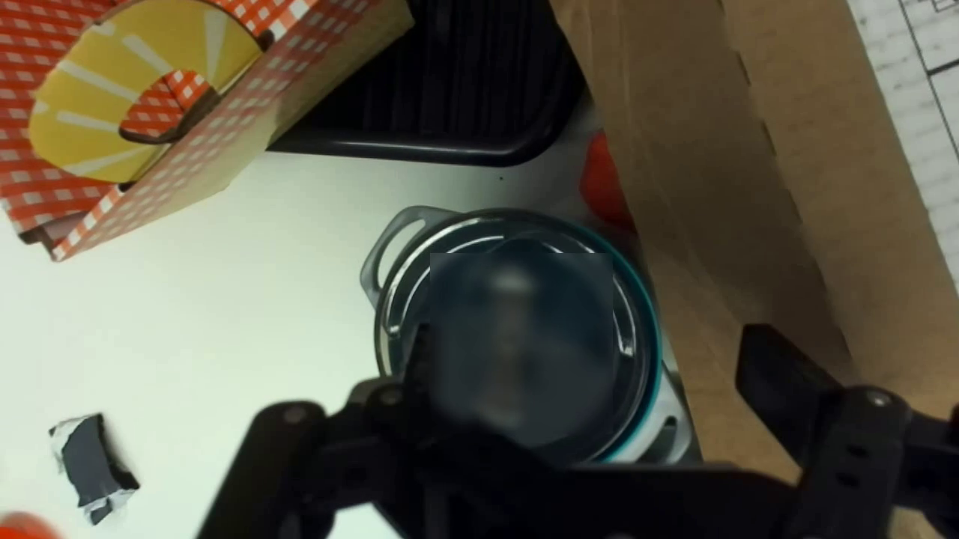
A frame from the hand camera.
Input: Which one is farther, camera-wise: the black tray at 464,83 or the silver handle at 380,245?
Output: The black tray, by depth.
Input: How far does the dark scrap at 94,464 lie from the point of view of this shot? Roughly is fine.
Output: That's 39 centimeters.
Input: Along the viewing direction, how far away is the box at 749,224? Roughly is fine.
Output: Close to 17 centimeters.
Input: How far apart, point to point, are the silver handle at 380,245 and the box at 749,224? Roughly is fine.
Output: I get 14 centimeters.
